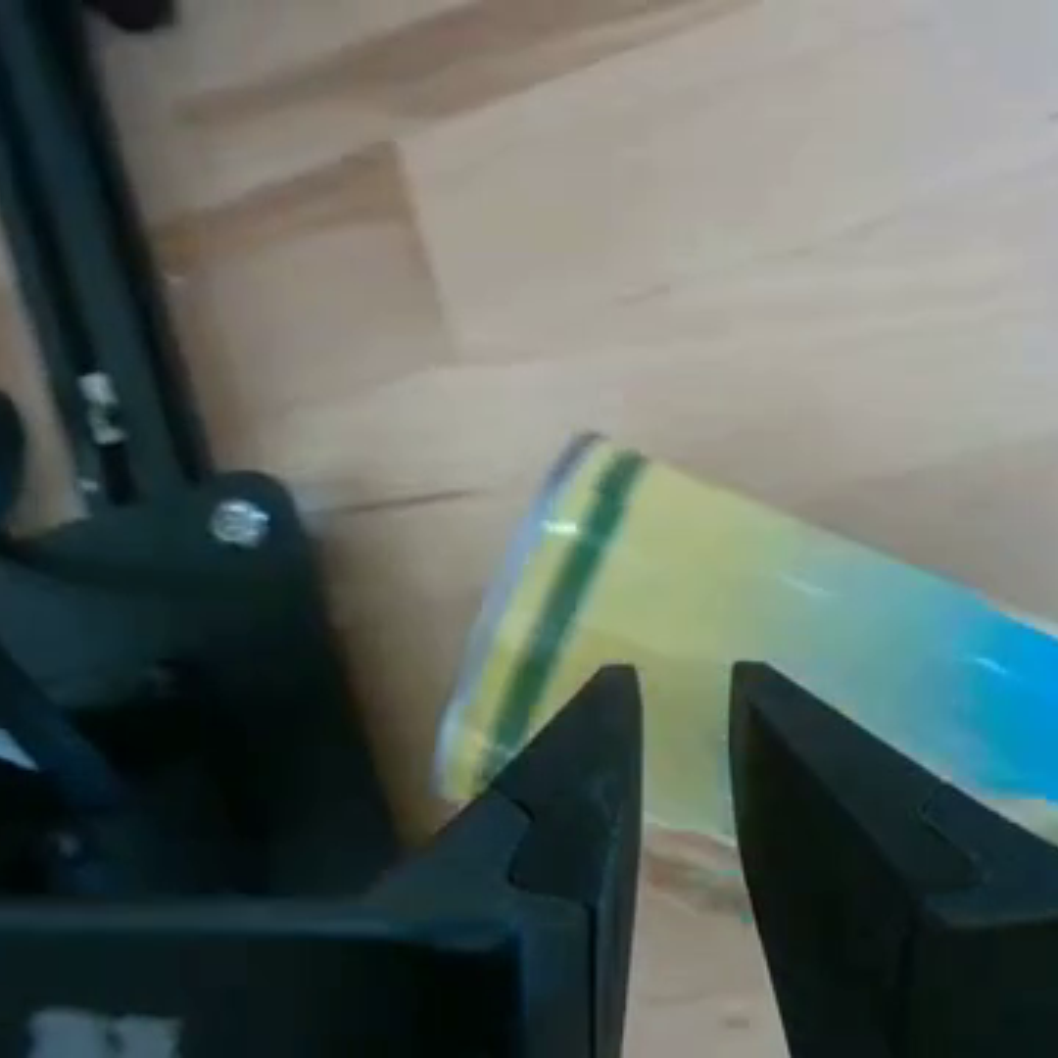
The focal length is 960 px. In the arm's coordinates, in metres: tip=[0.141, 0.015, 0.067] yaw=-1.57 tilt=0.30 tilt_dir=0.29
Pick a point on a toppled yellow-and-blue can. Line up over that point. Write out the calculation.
Toppled yellow-and-blue can: pixel (841, 630)
Going straight down, the gripper lands at: (672, 662)
Error right in the picture ≈ 0.024 m
Error up in the picture ≈ 0.005 m
Picture right, in the arm's axes = (cos(yaw), sin(yaw)) = (cos(-1.57), sin(-1.57)) = (0.001, -1.000)
Picture up, in the arm's axes = (-sin(yaw), cos(yaw)) = (1.000, 0.001)
Move = error right · picture right + error up · picture up = 0.024 · (0.001, -1.000) + 0.005 · (1.000, 0.001) = (0.005, -0.024) m
Goal = tip + move = (0.141, 0.015) + (0.005, -0.024) = (0.146, -0.009) m
Length of the move = √(0.005² + (-0.024)²) = 0.025 m
Lined up to begin with (within 0.02 m)? 0.025 ≥ 0.02, so no
